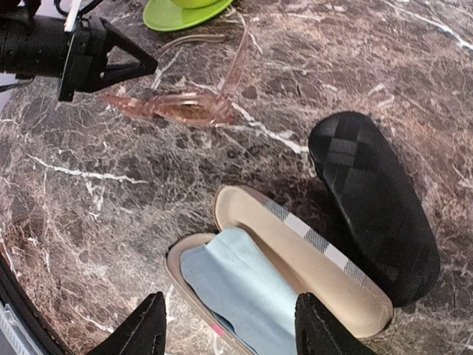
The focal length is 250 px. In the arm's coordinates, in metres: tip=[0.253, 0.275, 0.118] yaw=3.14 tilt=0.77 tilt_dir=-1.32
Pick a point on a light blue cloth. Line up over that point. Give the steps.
Light blue cloth: at (229, 273)
Spot straight below the gripper: (260, 280)
Offset right in the picture ≈ -0.025 m
Offset up in the picture ≈ 0.006 m
Picture right, in the arm's axes = (cos(yaw), sin(yaw)) = (cos(3.14), sin(3.14)) = (-1.000, 0.002)
Picture up, in the arm's axes = (-sin(yaw), cos(yaw)) = (-0.002, -1.000)
Move = offset right × picture right + offset up × picture up = -0.025 × (-1.000, 0.002) + 0.006 × (-0.002, -1.000) = (0.025, -0.006) m
Target = tip + move = (0.253, 0.275) + (0.025, -0.006) = (0.278, 0.269) m
Distance to move = √(0.025² + (-0.006)²) = 0.026 m
Lined up before the move (within 0.02 m)? 0.026 ≥ 0.02, so no
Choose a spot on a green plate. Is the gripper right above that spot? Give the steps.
Green plate: at (163, 16)
Spot straight below the gripper: (260, 280)
Offset right in the picture ≈ -0.126 m
Offset up in the picture ≈ 0.343 m
Picture right, in the arm's axes = (cos(yaw), sin(yaw)) = (cos(3.14), sin(3.14)) = (-1.000, 0.002)
Picture up, in the arm's axes = (-sin(yaw), cos(yaw)) = (-0.002, -1.000)
Move = offset right × picture right + offset up × picture up = -0.126 × (-1.000, 0.002) + 0.343 × (-0.002, -1.000) = (0.125, -0.343) m
Target = tip + move = (0.253, 0.275) + (0.125, -0.343) = (0.378, -0.068) m
Distance to move = √(0.125² + (-0.343)²) = 0.365 m
Lined up (within 0.02 m)? 0.365 ≥ 0.02, so no
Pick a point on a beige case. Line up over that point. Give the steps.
Beige case: at (311, 264)
Spot straight below the gripper: (260, 280)
Offset right in the picture ≈ 0.037 m
Offset up in the picture ≈ 0.013 m
Picture right, in the arm's axes = (cos(yaw), sin(yaw)) = (cos(3.14), sin(3.14)) = (-1.000, 0.002)
Picture up, in the arm's axes = (-sin(yaw), cos(yaw)) = (-0.002, -1.000)
Move = offset right × picture right + offset up × picture up = 0.037 × (-1.000, 0.002) + 0.013 × (-0.002, -1.000) = (-0.037, -0.013) m
Target = tip + move = (0.253, 0.275) + (-0.037, -0.013) = (0.216, 0.262) m
Distance to move = √((-0.037)² + (-0.013)²) = 0.039 m
Lined up before the move (within 0.02 m)? 0.039 ≥ 0.02, so no
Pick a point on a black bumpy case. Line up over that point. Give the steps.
Black bumpy case: at (362, 173)
Spot straight below the gripper: (260, 280)
Offset right in the picture ≈ 0.078 m
Offset up in the picture ≈ 0.072 m
Picture right, in the arm's axes = (cos(yaw), sin(yaw)) = (cos(3.14), sin(3.14)) = (-1.000, 0.002)
Picture up, in the arm's axes = (-sin(yaw), cos(yaw)) = (-0.002, -1.000)
Move = offset right × picture right + offset up × picture up = 0.078 × (-1.000, 0.002) + 0.072 × (-0.002, -1.000) = (-0.078, -0.072) m
Target = tip + move = (0.253, 0.275) + (-0.078, -0.072) = (0.175, 0.203) m
Distance to move = √((-0.078)² + (-0.072)²) = 0.106 m
Lined up before the move (within 0.02 m)? 0.106 ≥ 0.02, so no
